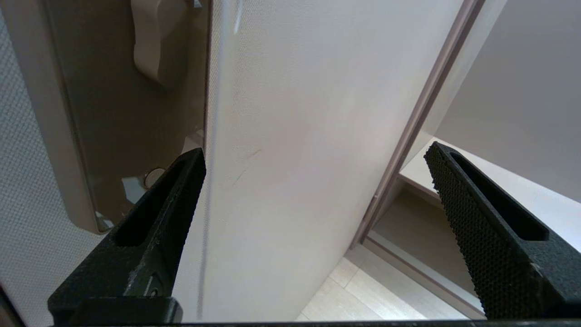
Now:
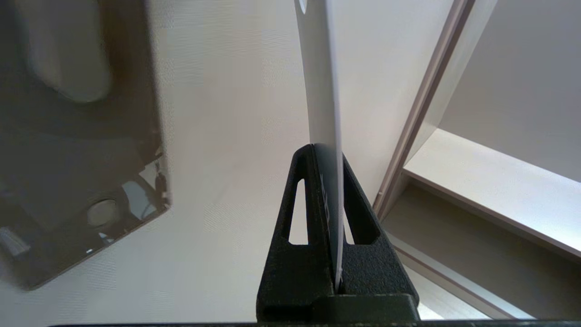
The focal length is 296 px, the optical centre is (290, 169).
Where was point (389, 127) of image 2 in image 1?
[389, 131]
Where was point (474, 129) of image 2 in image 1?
[469, 140]
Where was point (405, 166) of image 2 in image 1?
[400, 171]
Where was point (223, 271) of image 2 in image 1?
[233, 250]
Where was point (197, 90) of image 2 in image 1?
[235, 80]
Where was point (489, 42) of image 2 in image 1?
[489, 57]
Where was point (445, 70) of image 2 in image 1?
[446, 80]
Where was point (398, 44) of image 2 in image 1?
[404, 53]
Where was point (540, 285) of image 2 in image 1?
hidden
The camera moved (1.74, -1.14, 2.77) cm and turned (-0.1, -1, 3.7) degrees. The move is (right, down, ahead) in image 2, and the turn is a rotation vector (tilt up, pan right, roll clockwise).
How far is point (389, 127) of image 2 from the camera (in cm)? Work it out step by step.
Match in image 1: (389, 131)
Lens distortion: small
Without the rotation = (389, 131) rotated by (0.1, 1, -3.7) degrees = (392, 124)
Parallax in x = 392 - 389 = 3 px, too small to triangulate
Depth ~ 71.4 cm
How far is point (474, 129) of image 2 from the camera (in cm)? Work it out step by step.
Match in image 1: (469, 140)
Lens distortion: small
Without the rotation = (469, 140) rotated by (0.1, 1, -3.7) degrees = (474, 127)
Parallax in y = 127 - 129 = -2 px, too small to triangulate
Depth ~ 119.8 cm
